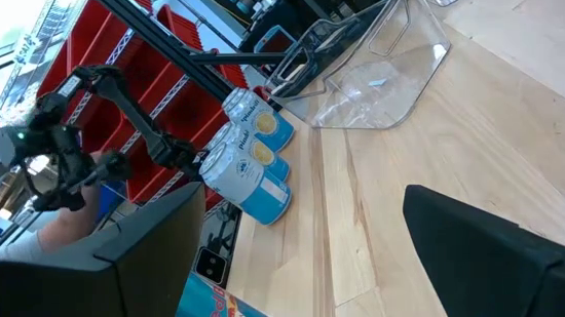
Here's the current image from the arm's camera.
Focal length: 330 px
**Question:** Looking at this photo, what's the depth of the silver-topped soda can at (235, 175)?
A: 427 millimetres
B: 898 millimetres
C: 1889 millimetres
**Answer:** A

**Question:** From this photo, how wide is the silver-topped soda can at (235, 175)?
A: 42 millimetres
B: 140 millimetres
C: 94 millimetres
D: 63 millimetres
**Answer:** D

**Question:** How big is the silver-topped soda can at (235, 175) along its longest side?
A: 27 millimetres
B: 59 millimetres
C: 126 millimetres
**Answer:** C

